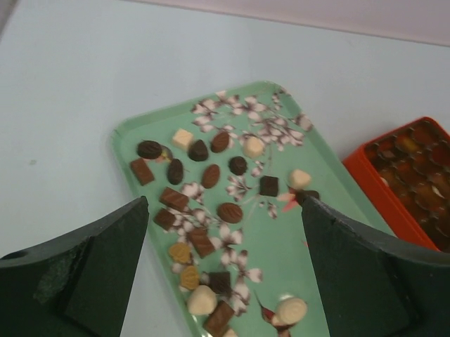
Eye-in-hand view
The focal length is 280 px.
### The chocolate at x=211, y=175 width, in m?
Approximately 0.023 metres.

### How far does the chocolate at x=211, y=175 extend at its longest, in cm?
Around 3.5 centimetres, longest side.

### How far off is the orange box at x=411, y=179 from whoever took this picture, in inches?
The depth is 16.3 inches.

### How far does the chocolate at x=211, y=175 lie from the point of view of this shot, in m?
Roughly 0.380 metres from the viewpoint.

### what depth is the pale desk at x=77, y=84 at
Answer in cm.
It's roughly 42.7 centimetres from the lens.

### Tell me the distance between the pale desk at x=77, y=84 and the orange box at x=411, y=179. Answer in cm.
approx 53.6 centimetres

